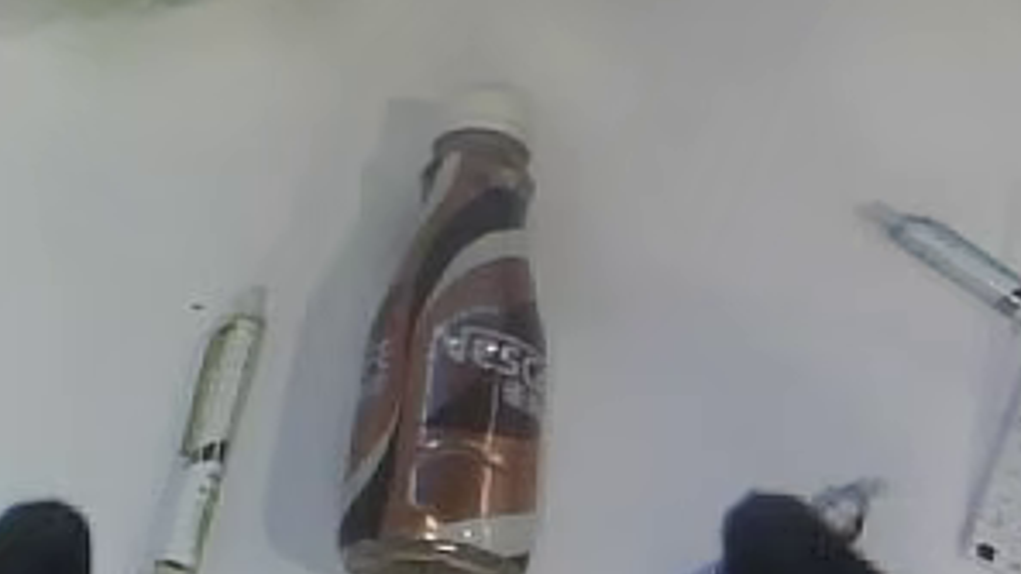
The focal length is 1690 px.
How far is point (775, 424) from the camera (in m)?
0.571
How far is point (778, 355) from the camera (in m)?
0.582
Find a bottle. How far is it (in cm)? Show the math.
Location: (448, 379)
Opposite edges: (365, 339), (543, 359)
Size in the image = sqrt((543 - 365)^2 + (359 - 339)^2) = 179 px
Physical size: about 5.5 cm
Depth = focal length * physical size / size in the image = 1690 * 5.5 / 179 = 51.9 cm
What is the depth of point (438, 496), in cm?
47.9
